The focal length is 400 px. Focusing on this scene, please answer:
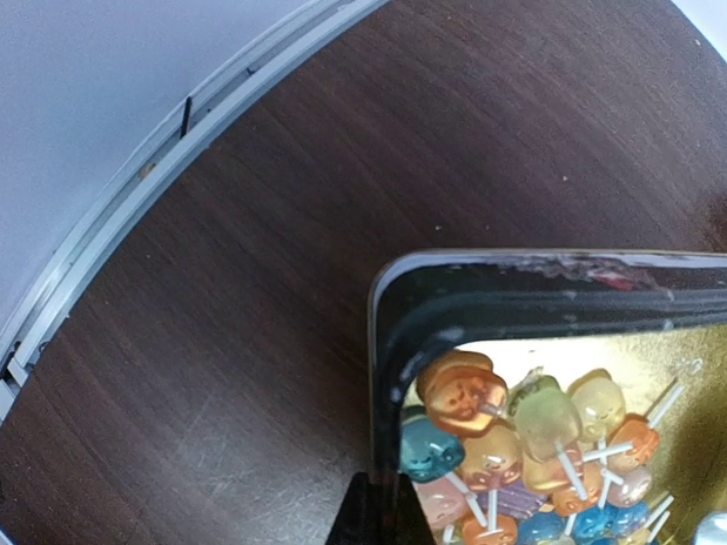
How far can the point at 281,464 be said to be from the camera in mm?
161

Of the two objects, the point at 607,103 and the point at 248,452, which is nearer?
the point at 248,452

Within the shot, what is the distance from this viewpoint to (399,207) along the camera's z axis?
18.6 cm

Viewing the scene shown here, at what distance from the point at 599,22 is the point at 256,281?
1.045ft

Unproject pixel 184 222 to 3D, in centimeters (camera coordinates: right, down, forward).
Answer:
(-8.4, -2.4, 17.4)

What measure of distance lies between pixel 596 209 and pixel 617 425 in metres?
0.133

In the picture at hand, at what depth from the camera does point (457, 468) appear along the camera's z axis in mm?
111

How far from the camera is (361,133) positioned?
19.0 centimetres

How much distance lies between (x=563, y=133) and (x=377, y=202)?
4.93 inches

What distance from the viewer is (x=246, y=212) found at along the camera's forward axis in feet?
0.583

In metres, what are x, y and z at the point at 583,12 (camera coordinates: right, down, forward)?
(0.171, -0.209, 0.234)

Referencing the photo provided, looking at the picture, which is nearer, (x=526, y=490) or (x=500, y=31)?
(x=526, y=490)

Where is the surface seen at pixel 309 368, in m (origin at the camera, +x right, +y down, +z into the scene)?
(-0.024, 0.042, 0.170)

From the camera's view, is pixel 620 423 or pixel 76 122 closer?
pixel 620 423

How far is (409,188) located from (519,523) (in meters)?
0.155

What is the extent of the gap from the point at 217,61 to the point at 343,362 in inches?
7.93

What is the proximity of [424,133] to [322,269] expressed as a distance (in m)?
0.088

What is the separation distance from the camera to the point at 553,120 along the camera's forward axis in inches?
8.17

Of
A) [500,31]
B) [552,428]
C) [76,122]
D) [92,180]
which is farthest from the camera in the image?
[500,31]

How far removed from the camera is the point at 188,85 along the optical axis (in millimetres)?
213

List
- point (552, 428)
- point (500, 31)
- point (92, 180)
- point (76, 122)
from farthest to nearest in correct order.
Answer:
point (500, 31) → point (92, 180) → point (76, 122) → point (552, 428)

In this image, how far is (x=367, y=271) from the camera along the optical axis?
179 millimetres

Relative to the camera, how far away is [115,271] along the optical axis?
6.54 inches
